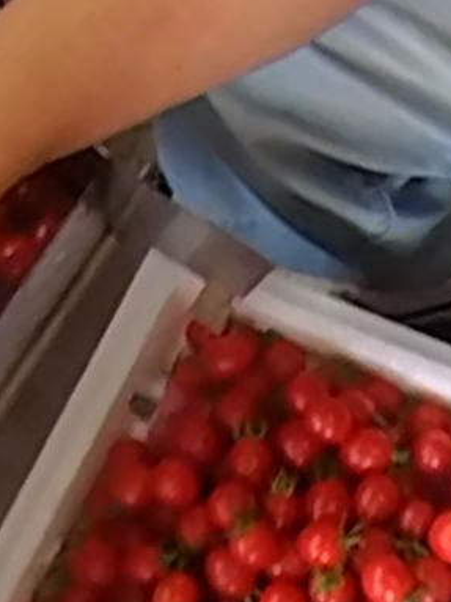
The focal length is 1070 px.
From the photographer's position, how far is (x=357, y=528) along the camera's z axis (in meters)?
0.51

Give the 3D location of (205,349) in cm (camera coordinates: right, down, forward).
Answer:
(-1.0, 2.6, 56.8)

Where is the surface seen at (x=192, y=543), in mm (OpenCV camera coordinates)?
(-16, 119, 525)

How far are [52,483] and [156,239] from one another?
13.9 centimetres

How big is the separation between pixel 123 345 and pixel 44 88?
17.3 centimetres

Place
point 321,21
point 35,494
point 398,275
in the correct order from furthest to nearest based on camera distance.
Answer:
point 398,275 → point 35,494 → point 321,21

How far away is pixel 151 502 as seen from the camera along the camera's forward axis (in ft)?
1.78

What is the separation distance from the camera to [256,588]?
20.54 inches

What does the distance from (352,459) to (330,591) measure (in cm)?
6.7

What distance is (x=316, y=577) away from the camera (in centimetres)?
50.1

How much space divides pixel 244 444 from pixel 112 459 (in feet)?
0.25

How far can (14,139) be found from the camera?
41.7 centimetres

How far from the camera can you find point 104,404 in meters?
0.55

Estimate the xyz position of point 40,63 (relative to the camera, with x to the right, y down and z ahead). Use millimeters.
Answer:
(-68, -87, 419)

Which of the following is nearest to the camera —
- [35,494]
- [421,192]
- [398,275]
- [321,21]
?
[321,21]

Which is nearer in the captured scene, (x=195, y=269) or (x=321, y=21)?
(x=321, y=21)

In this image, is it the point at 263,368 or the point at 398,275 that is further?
the point at 398,275

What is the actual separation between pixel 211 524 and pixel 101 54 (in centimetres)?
23.3

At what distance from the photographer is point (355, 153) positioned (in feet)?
1.77

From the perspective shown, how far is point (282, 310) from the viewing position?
0.53m

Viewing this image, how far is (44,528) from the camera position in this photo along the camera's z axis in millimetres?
532

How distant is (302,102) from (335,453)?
0.17 m

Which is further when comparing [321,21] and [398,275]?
[398,275]
